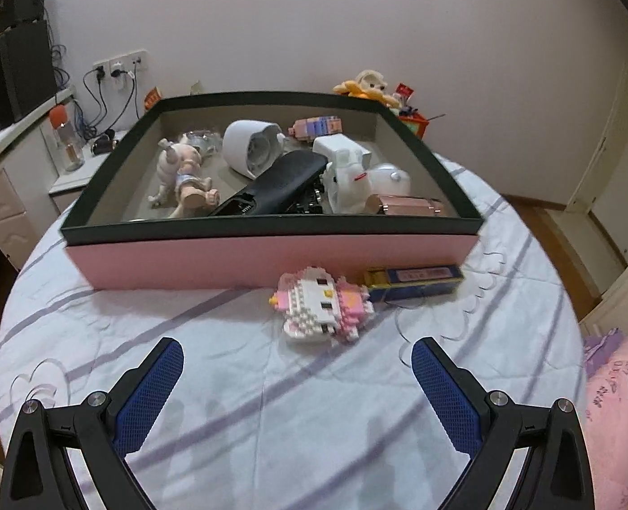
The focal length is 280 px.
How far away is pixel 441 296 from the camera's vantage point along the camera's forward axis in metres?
0.191

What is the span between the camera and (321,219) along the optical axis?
0.476 ft

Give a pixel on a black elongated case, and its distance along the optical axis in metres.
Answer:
(275, 185), 0.214 metres

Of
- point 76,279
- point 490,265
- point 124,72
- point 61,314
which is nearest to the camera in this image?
point 61,314

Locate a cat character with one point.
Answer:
(324, 306)

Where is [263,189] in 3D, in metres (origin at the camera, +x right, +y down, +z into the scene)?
(-0.039, -0.051, 0.208)

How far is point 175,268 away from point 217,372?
6.7 cm

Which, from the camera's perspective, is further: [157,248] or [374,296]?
[374,296]

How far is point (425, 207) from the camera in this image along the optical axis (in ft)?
0.588

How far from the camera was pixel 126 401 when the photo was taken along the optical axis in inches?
2.34

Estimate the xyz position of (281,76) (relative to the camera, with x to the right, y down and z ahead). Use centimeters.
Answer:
(-11.8, -72.0, 94.4)

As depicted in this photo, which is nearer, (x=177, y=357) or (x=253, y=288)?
(x=177, y=357)

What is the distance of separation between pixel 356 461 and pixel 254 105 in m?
0.354

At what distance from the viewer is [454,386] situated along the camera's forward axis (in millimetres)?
75

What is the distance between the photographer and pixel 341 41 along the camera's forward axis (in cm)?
86.3

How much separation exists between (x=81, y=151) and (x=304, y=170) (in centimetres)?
104.4

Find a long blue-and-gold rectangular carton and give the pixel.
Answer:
(414, 281)

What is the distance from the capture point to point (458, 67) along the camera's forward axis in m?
0.980

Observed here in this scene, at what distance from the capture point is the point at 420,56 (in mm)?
935

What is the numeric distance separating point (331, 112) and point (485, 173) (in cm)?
170.1

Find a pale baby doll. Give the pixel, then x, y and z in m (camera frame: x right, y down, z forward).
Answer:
(185, 176), at (-0.098, -0.061, 0.191)
